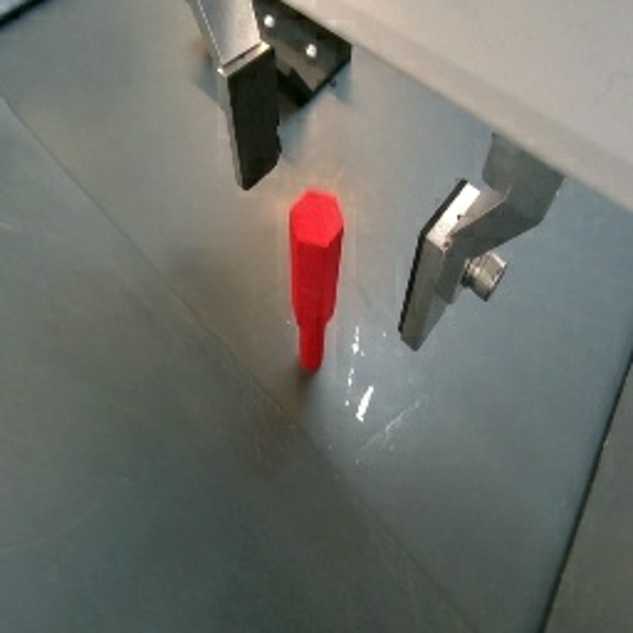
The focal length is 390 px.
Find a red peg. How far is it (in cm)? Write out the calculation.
Position in the image: (315, 218)
Edge pixels: (293, 280), (337, 280)
Size in the image = 337 - 293 = 44 px
Real size ≈ 1.9 cm
Depth = focal length * real size / size in the image = 390 * 1.9 / 44 = 16.8 cm
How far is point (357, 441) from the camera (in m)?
0.222
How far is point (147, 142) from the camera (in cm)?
31.0
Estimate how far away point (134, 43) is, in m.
0.357
